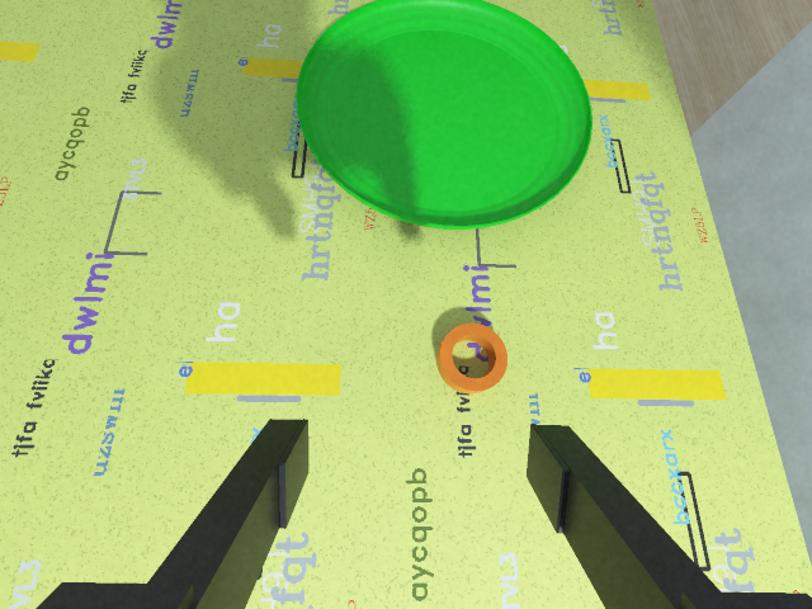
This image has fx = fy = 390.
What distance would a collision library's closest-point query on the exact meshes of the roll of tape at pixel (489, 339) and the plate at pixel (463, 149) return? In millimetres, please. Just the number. 79
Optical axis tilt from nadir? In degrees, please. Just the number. 19
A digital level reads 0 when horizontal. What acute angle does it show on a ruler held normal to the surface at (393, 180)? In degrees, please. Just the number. 90
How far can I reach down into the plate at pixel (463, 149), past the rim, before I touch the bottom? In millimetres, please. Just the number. 19
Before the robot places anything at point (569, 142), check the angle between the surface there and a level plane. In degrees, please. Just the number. 24
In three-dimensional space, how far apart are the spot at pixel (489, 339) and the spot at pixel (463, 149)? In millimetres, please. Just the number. 184
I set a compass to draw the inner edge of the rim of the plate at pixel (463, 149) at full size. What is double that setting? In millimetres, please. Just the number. 267
